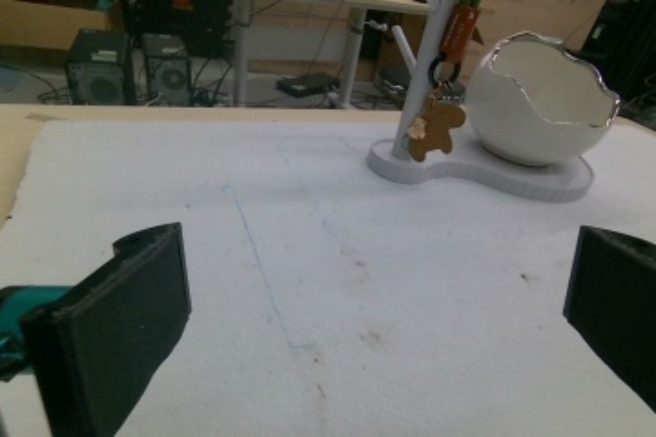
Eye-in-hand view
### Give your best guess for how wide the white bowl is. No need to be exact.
0.12 m

